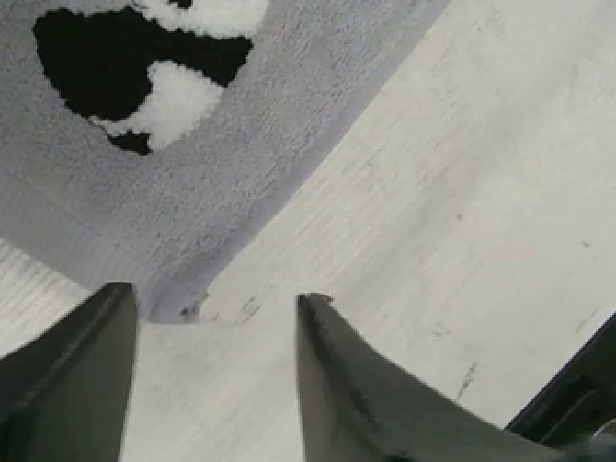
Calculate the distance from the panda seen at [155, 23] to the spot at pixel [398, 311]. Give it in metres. 0.137
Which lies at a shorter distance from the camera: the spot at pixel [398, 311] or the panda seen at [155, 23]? panda seen at [155, 23]
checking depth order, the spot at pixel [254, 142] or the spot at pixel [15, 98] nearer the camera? spot at pixel [15, 98]
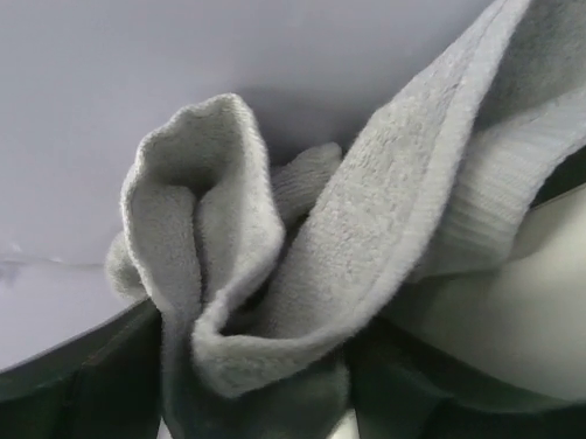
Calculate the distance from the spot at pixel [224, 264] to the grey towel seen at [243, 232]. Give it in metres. 0.010
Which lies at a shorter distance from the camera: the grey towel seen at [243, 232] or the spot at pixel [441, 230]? spot at pixel [441, 230]
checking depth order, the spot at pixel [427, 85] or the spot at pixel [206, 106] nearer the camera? spot at pixel [427, 85]
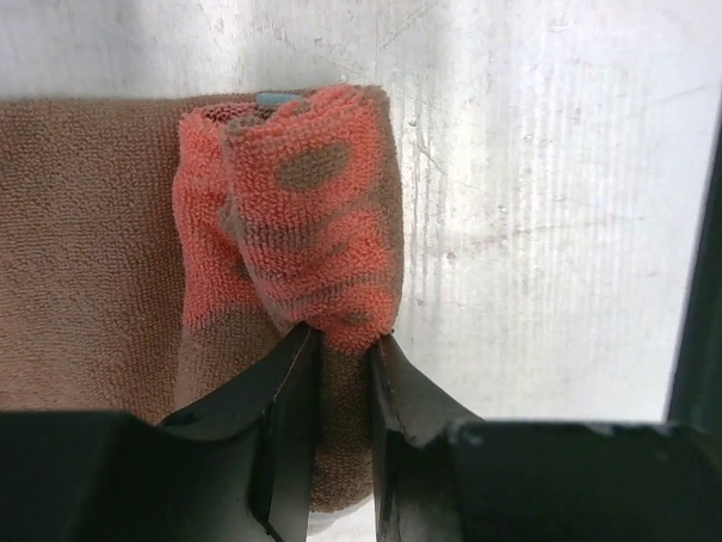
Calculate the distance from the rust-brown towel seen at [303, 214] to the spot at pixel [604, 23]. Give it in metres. 0.128
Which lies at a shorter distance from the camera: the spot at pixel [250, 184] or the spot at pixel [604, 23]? spot at pixel [250, 184]
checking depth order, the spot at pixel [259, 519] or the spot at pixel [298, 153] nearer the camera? spot at pixel [259, 519]
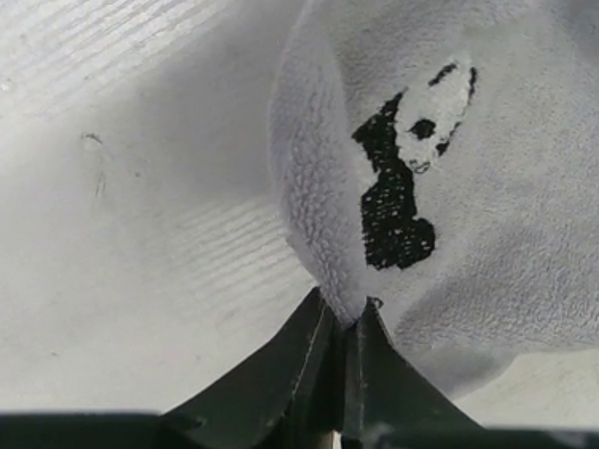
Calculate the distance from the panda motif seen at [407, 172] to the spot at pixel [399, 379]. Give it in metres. 0.098
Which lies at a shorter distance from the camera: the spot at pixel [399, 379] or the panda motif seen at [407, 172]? spot at pixel [399, 379]
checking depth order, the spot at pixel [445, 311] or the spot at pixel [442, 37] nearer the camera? spot at pixel [442, 37]
